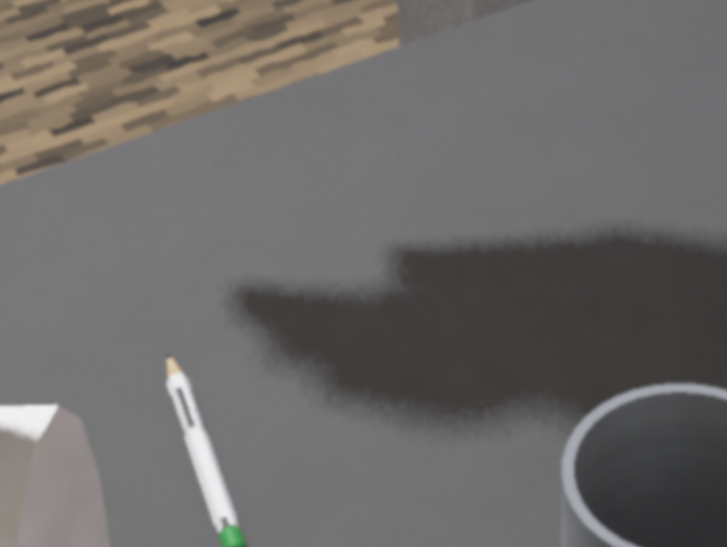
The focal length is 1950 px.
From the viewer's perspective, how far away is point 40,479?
1.219ft

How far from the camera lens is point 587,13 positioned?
0.82 metres

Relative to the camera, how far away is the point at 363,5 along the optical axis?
1988 millimetres

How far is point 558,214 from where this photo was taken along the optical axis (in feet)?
2.36

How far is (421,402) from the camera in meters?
0.65

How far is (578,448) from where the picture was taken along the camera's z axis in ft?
1.72

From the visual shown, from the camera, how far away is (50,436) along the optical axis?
1.255 ft
